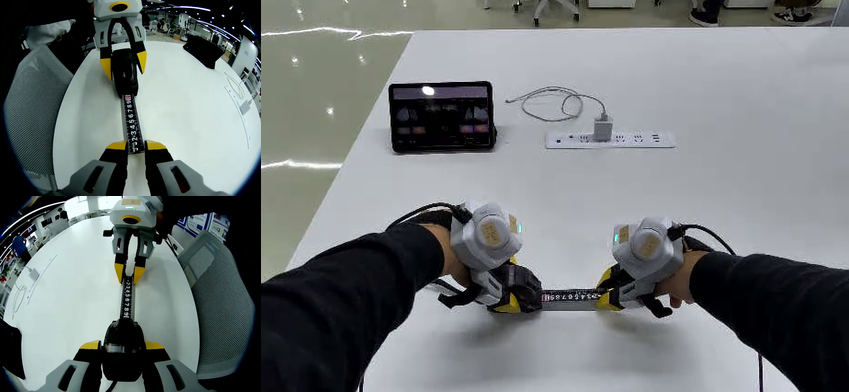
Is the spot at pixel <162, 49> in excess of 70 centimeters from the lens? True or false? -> false
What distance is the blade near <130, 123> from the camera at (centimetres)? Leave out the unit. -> 13.7
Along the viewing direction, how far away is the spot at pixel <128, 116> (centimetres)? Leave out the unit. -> 14.3
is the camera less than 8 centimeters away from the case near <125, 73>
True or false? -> false
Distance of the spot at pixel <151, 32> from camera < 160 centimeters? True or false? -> false
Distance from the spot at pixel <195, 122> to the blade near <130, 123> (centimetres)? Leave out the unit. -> 13.1
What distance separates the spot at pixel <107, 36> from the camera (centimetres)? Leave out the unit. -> 12.2
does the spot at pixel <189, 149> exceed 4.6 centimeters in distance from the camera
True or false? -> true
